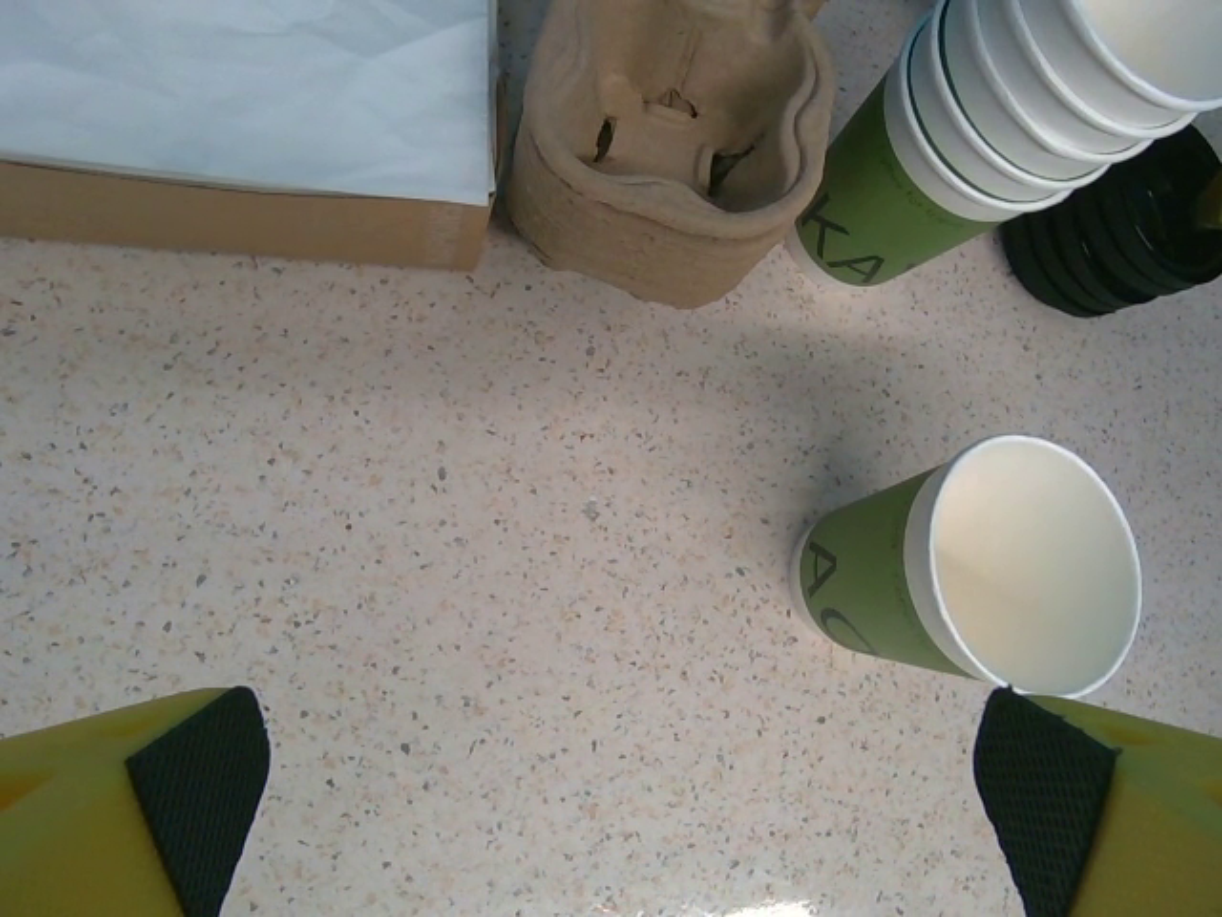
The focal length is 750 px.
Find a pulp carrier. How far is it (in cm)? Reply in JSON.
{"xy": [669, 153], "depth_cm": 29.3}
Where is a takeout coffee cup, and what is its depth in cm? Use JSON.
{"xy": [974, 564], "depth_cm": 31.4}
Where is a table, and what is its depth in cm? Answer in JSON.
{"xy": [478, 574], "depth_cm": 29.7}
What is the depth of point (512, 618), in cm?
29.7
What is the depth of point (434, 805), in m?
0.28
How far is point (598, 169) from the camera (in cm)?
28.5
